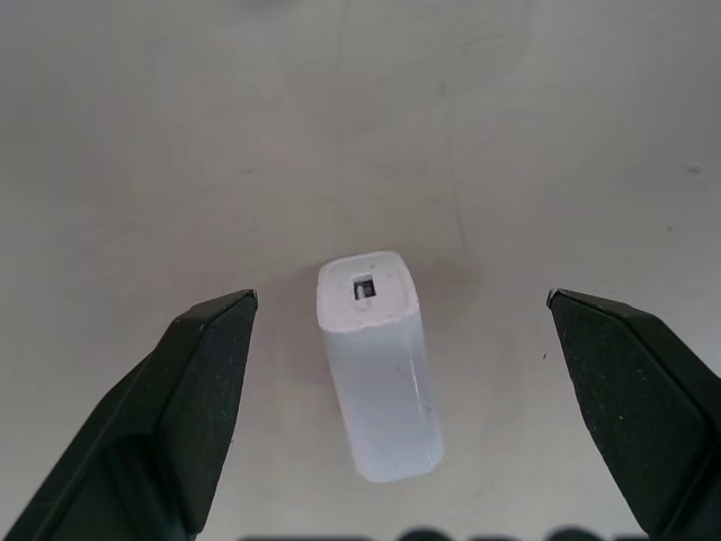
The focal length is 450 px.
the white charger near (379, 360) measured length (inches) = 2.2
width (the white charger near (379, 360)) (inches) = 0.8
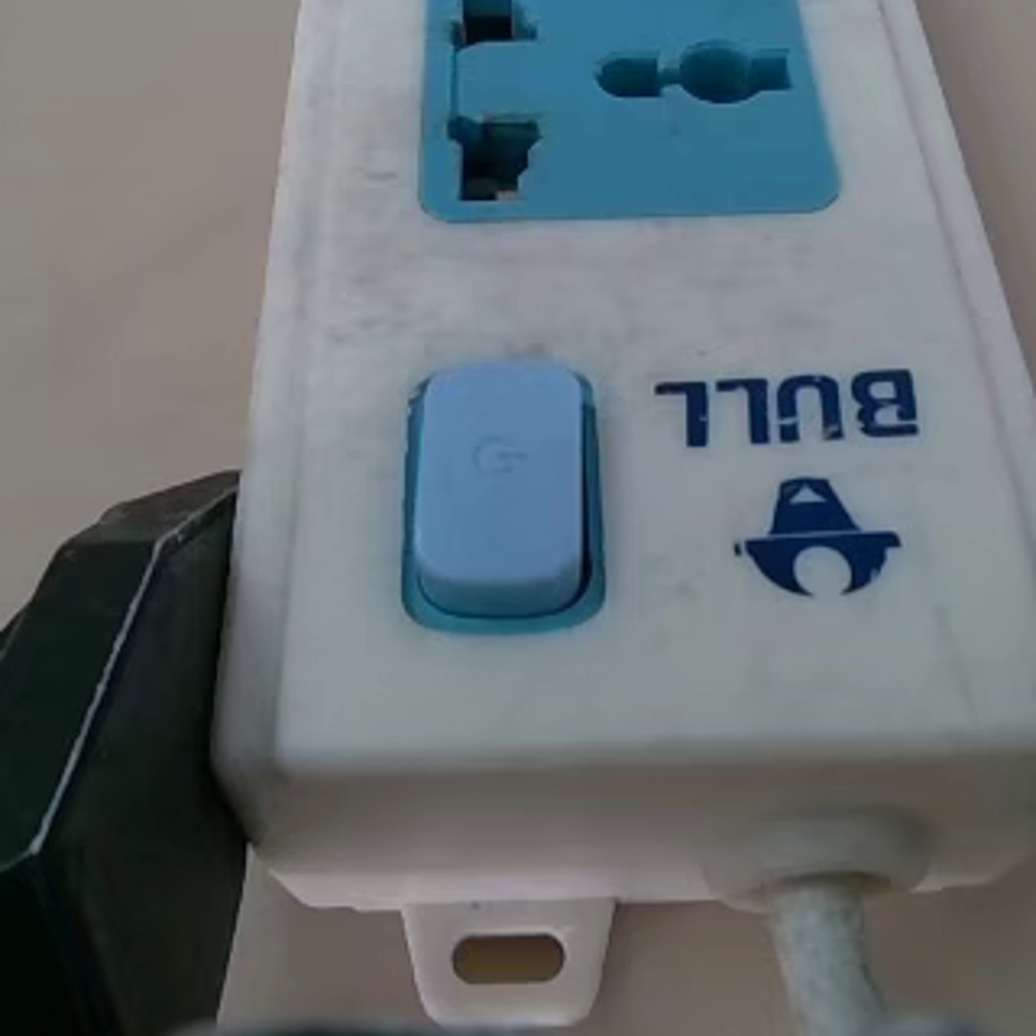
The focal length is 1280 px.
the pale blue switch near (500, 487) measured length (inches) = 0.7
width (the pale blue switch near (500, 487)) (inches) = 0.5
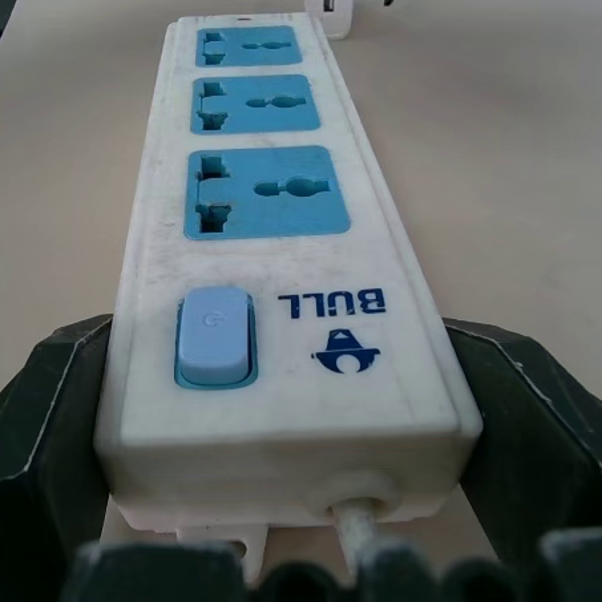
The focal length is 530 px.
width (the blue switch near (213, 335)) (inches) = 0.5
